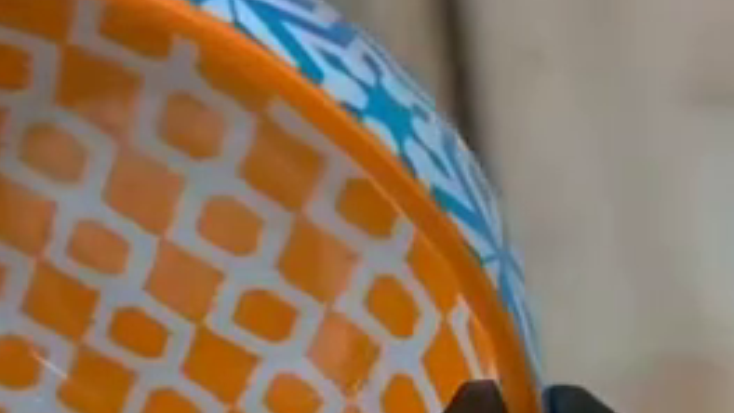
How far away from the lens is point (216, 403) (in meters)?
0.156

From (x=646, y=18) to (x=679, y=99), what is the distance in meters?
0.035

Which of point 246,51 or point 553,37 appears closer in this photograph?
point 246,51

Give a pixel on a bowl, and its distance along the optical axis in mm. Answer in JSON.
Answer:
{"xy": [20, 258], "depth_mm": 156}

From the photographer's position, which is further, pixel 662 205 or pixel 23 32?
pixel 662 205

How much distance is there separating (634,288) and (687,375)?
0.038 metres

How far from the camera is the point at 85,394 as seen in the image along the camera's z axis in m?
0.160

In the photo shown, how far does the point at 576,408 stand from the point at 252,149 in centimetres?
6.7

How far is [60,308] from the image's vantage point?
6.23 inches

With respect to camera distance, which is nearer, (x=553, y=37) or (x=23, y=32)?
(x=23, y=32)

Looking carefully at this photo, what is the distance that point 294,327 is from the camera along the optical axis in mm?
149

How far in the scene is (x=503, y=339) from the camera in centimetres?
9.1

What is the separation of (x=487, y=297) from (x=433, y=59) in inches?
11.71

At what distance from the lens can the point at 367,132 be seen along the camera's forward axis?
0.090 metres

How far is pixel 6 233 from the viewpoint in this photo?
15.4cm

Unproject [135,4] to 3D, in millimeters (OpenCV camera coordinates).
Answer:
(-22, -19, 90)

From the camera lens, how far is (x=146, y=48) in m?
0.132

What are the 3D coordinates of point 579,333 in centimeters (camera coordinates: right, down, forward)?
(8.3, 5.0, 34.5)
